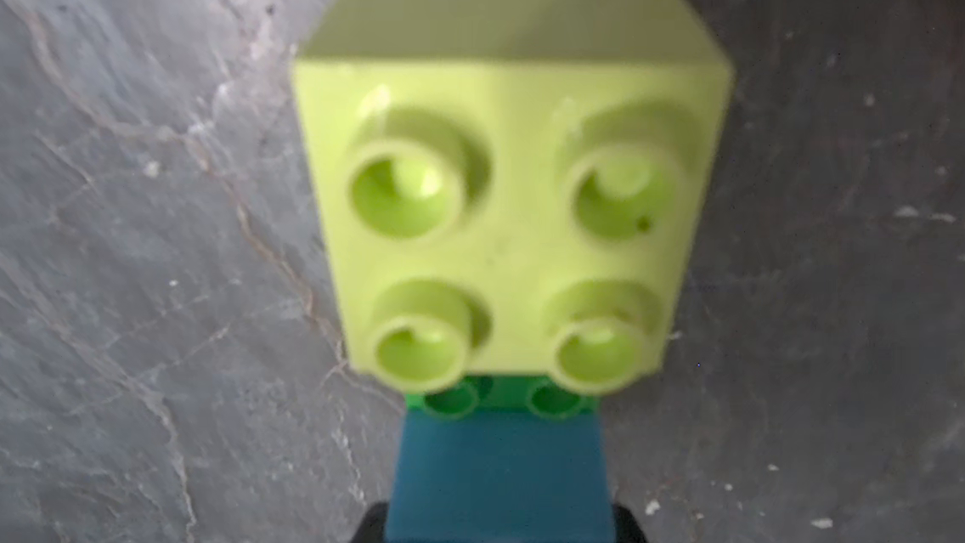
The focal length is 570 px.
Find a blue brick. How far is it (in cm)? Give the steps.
Position in the image: (501, 503)
Endpoints: (386, 533), (613, 537)
Size in pixels = √((613 - 386)² + (537 - 533)²) = 227 px
Actual size ≈ 3.1 cm
Depth = focal length × actual size / size in pixels = 570 × 3.1 / 227 = 7.8 cm
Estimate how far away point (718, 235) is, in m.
0.098
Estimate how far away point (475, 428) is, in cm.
9.0
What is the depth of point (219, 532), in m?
0.155
